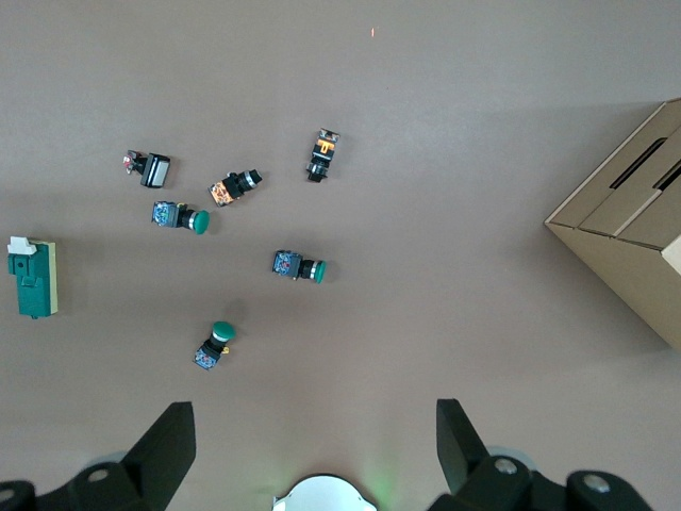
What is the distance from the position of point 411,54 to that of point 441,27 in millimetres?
56

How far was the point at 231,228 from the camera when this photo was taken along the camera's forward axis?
658 millimetres

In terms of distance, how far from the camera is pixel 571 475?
0.328 feet

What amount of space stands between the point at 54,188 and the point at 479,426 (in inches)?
31.92

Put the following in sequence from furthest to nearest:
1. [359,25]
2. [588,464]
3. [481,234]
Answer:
1. [588,464]
2. [481,234]
3. [359,25]

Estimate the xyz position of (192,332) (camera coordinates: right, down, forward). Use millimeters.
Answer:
(-256, 128, 695)

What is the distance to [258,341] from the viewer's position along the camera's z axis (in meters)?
0.695

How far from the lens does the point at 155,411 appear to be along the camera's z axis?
0.726m

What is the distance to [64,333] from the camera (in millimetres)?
702

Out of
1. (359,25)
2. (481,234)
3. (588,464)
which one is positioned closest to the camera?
(359,25)

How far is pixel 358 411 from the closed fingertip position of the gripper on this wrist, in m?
0.592

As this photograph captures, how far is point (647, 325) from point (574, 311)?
0.125 m

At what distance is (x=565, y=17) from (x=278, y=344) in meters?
0.661

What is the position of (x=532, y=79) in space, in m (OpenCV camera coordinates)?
(0.280, -0.262, 0.602)

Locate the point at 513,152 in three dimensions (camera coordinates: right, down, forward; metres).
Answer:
(0.259, -0.159, 0.624)

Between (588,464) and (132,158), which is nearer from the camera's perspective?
(132,158)

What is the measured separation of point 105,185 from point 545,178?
2.258ft

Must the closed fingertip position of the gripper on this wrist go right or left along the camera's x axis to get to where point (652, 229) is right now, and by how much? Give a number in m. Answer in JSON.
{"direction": "right", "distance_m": 0.336}

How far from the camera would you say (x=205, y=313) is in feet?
2.257

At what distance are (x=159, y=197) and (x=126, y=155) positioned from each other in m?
0.076

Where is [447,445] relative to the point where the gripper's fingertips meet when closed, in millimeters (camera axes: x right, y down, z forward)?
(45, 2, -28)

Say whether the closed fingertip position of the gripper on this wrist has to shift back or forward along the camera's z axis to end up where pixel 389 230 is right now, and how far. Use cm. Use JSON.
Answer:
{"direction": "forward", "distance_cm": 48.9}

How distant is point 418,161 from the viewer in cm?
63.0

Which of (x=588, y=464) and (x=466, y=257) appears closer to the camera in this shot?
(x=466, y=257)

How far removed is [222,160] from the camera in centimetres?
63.8

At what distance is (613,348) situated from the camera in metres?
0.681

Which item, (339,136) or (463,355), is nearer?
(339,136)
